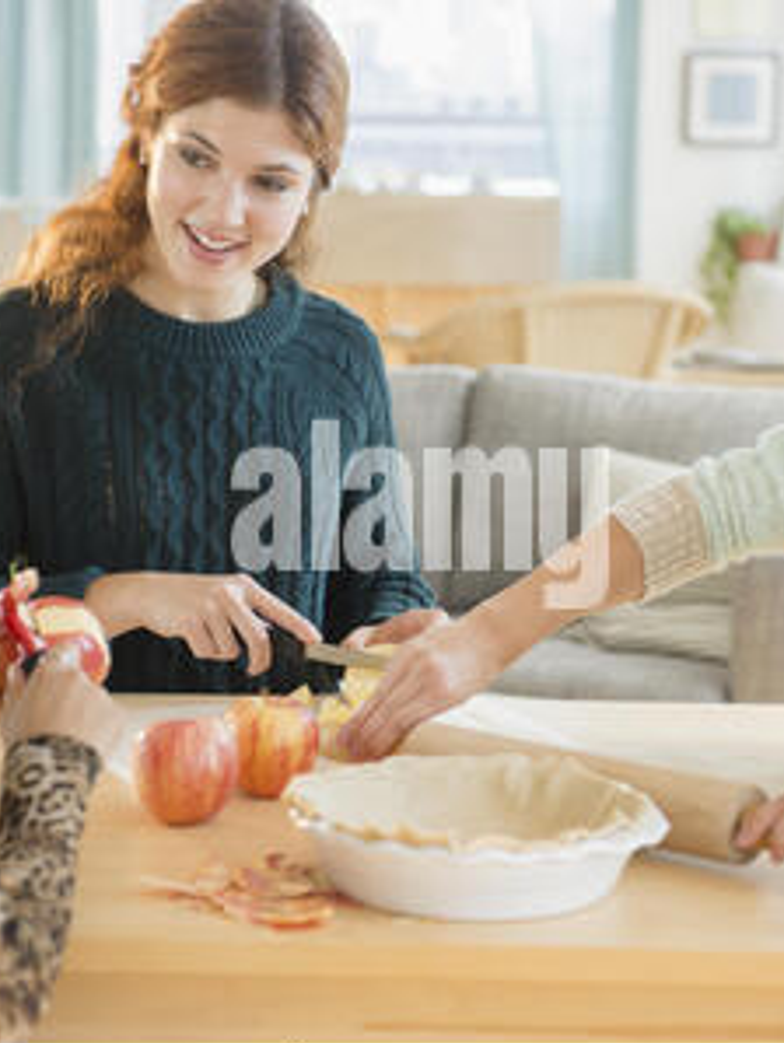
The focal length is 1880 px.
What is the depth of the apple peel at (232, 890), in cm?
126.2
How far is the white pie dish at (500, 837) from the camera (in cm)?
124.1
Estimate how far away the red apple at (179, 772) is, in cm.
139.1
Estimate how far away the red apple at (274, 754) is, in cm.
147.4
